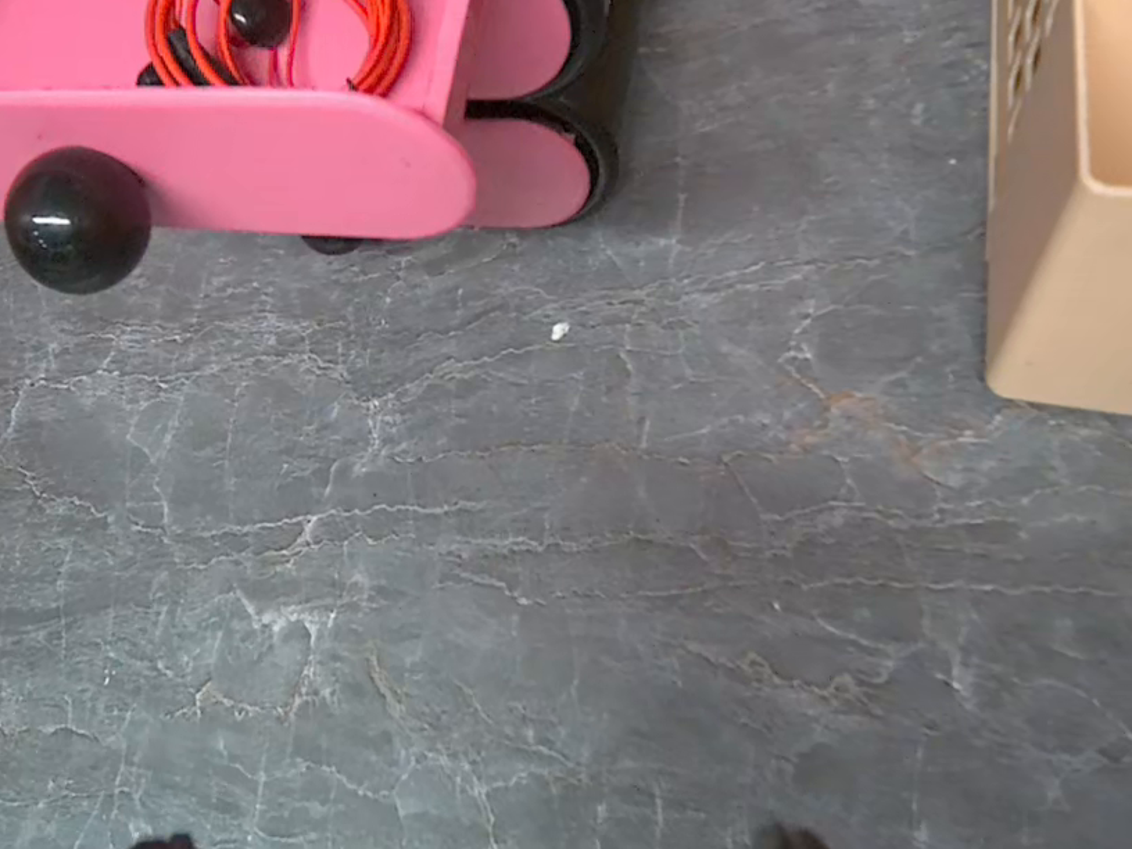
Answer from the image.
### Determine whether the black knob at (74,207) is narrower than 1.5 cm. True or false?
false

